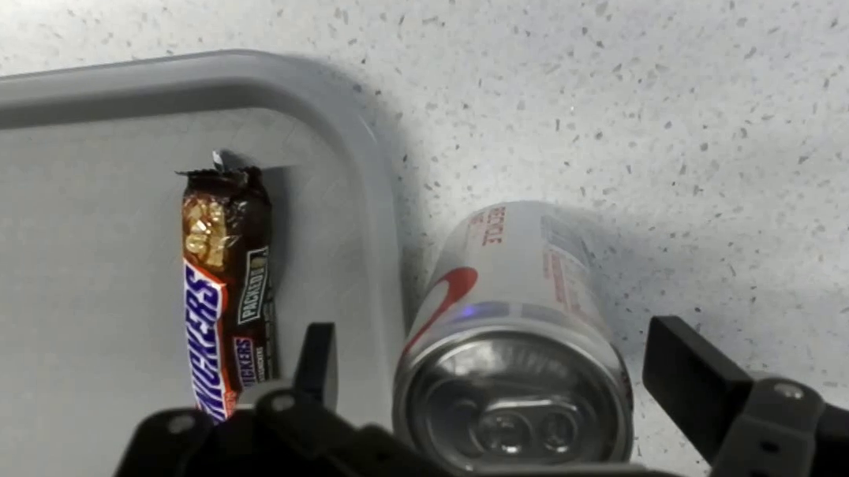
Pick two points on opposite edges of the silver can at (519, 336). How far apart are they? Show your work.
Real size ≈ 4.8 cm
Edges: (408, 340), (610, 334)
Size in the image = √((610 − 408)² + (340 − 334)²) = 202 px
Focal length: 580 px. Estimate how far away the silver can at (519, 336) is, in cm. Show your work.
Distance = focal length × real size ÷ size in the image = 580 × 4.8 ÷ 202 = 13.8 cm
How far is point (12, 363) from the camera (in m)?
0.296
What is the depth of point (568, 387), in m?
0.129
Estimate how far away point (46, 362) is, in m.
0.291
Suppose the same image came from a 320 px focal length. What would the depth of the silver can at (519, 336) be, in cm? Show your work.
Distance = focal length × real size ÷ size in the image = 320 × 4.8 ÷ 202 = 7.6 cm
